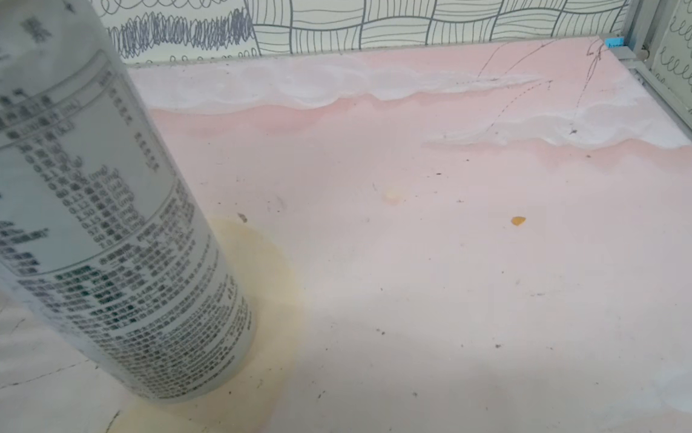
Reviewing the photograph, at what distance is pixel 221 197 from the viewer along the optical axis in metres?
0.277

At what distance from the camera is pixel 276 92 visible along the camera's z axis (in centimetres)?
35.6

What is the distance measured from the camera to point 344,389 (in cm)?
18.2

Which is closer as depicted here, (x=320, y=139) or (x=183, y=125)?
(x=320, y=139)

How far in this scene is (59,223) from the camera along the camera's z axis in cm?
11.7

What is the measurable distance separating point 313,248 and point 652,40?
413 mm

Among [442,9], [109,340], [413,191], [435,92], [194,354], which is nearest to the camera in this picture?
[109,340]

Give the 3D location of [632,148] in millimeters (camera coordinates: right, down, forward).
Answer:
(203, -45, 257)

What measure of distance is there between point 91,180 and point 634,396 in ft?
0.681

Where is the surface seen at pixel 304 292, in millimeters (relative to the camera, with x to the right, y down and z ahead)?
(-19, 37, 219)

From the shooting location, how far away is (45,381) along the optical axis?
0.208 meters

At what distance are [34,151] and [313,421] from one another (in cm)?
12.9

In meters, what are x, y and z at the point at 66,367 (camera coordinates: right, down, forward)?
(-0.124, 0.065, 0.212)

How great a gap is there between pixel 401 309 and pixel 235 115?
8.28 inches

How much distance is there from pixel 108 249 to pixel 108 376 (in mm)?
105

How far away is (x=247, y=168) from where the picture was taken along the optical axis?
0.294 m

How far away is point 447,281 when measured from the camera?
210mm

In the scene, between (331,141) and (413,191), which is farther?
(331,141)

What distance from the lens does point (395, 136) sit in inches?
11.73

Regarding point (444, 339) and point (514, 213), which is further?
point (514, 213)

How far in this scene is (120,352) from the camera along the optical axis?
155 millimetres

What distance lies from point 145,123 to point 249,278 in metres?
0.113

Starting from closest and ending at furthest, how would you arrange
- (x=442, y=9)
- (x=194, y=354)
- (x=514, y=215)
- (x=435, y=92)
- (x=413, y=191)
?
(x=194, y=354) < (x=514, y=215) < (x=413, y=191) < (x=435, y=92) < (x=442, y=9)
